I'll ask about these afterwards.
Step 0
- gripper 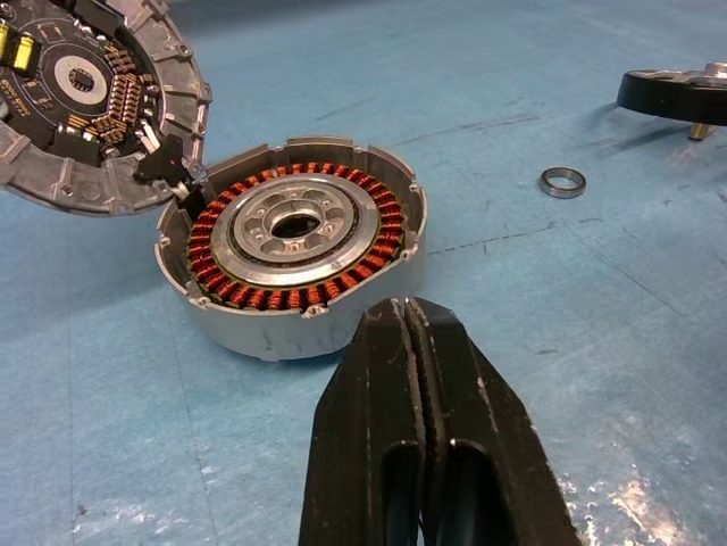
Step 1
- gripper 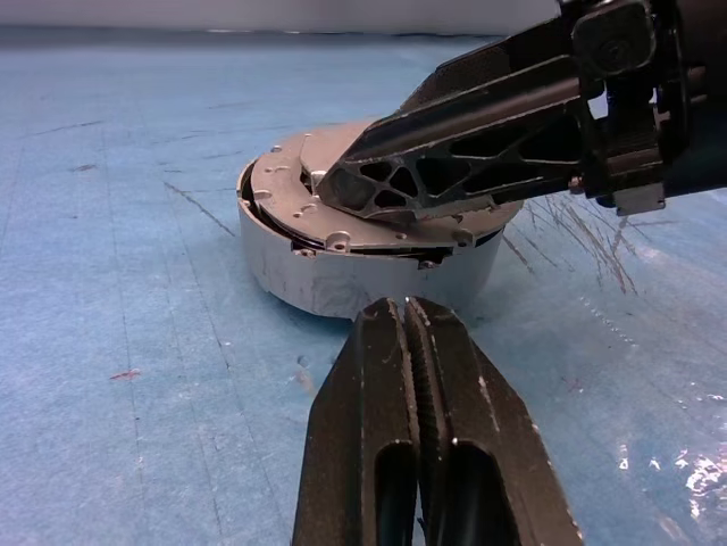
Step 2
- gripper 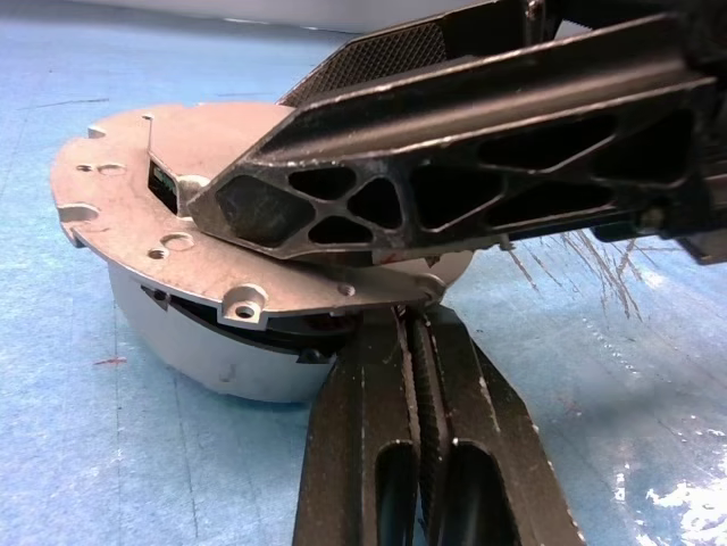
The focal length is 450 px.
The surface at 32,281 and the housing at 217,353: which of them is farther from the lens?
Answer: the surface at 32,281
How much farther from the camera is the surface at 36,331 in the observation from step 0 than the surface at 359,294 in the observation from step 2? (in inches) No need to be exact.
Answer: 4 inches
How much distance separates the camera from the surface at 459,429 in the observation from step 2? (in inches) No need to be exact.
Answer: 2 inches
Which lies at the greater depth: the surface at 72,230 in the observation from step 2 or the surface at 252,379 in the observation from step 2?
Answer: the surface at 252,379 in the observation from step 2
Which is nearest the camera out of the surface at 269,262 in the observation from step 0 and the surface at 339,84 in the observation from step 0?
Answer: the surface at 269,262 in the observation from step 0
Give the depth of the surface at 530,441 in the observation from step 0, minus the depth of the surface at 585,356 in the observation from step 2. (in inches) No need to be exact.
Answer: -4 inches
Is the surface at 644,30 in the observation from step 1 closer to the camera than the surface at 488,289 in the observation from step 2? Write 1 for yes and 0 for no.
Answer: 1
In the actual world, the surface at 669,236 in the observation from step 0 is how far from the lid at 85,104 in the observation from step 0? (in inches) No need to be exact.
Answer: 9 inches
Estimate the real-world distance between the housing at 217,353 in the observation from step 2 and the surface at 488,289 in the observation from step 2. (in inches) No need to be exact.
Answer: 4 inches
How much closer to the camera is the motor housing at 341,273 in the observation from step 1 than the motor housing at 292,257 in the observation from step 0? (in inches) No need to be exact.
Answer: 1 inch
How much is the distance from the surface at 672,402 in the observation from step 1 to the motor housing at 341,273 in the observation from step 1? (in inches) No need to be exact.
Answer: 4 inches
